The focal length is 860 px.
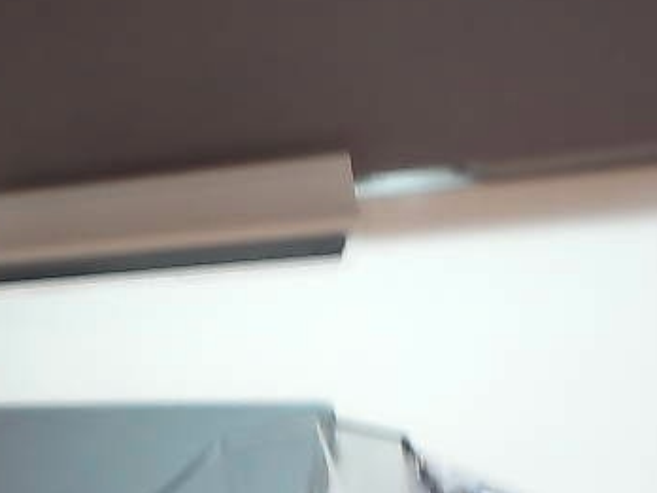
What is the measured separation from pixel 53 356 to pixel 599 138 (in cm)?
45.1

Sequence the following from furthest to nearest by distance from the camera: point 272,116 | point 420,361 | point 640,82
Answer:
point 272,116 → point 640,82 → point 420,361

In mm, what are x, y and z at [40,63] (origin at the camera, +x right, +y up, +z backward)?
(-258, 165, -751)

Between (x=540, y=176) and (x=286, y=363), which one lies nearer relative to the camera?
(x=286, y=363)

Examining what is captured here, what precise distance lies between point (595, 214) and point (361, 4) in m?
0.241

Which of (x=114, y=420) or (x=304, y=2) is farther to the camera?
(x=304, y=2)

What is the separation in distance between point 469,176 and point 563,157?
83mm

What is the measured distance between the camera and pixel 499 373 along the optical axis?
47.0 cm

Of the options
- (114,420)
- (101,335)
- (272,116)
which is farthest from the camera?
(272,116)

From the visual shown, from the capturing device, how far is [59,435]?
0.441 m

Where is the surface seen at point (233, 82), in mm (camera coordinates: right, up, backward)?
(-82, 141, -729)

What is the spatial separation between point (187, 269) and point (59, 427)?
25.0cm

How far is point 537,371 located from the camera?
46.6 cm

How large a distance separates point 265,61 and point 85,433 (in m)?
0.381

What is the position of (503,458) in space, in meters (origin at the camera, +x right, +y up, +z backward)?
(0.079, -0.097, -0.404)

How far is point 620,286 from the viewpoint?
0.540 meters

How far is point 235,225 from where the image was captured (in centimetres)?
75.2

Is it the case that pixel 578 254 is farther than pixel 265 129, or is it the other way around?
pixel 265 129

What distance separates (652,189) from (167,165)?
1.332 ft

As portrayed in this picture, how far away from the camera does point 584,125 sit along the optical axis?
27.54 inches

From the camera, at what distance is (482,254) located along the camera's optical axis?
2.026ft

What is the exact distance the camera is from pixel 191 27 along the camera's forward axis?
0.713 meters

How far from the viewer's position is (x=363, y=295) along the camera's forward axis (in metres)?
0.586
